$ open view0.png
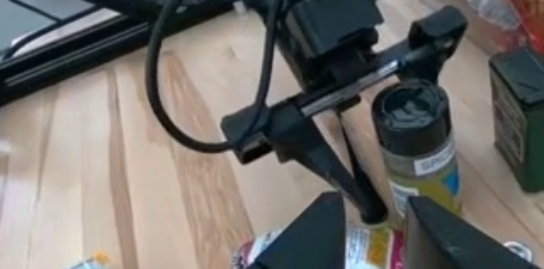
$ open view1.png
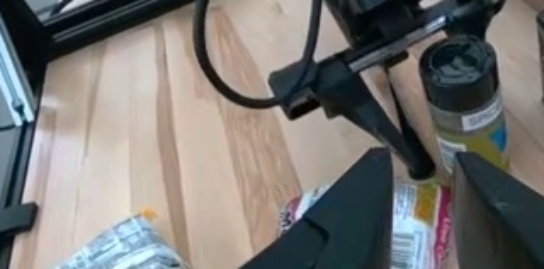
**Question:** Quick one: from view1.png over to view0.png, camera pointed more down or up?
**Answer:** up

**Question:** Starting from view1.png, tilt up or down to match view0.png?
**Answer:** up

